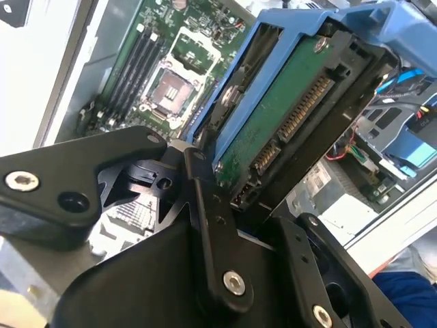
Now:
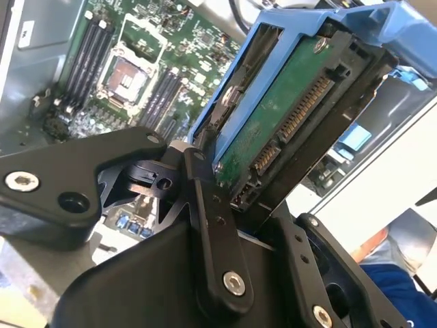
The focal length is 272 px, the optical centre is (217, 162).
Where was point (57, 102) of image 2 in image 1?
[99, 115]
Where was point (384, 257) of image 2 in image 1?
[405, 264]
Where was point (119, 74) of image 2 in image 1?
[165, 87]
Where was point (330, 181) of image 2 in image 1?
[386, 197]
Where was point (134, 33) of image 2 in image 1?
[183, 46]
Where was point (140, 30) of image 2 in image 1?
[189, 42]
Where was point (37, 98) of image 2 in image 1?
[83, 111]
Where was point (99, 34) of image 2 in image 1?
[147, 46]
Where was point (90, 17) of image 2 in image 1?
[141, 30]
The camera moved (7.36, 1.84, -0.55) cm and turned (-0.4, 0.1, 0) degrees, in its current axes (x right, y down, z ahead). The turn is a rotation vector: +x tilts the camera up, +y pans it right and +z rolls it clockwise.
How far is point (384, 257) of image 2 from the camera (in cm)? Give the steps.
Same point in image 1: (405, 264)
Lens distortion: small
Corrected for the turn = (405, 264) rotated by (0.4, -0.1, 0) degrees = (404, 262)
Disparity in x = 404 − 384 = 20 px
Pixels from centre = 404 − 217 = 187 px
Depth = (focal length × move right − pixels from centre × move ahead) / disparity = (272 × 7.36 − 187 × (-0.55)) / 20 = (2001.92 − (-102.85)) / 20 = 2104.77 / 20 = 105.2 cm
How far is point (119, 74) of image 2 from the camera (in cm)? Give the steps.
Same point in image 1: (165, 87)
Lens distortion: small
Corrected for the turn = (165, 87) rotated by (0.4, -0.1, 0) degrees = (164, 85)
Disparity in x = 164 − 119 = 45 px
Pixels from centre = 164 − 217 = -53 px
Depth = (focal length × move right − pixels from centre × move ahead) / disparity = (272 × 7.36 − (-53) × (-0.55)) / 45 = (2001.92 − 29.15) / 45 = 1972.77 / 45 = 43.8 cm
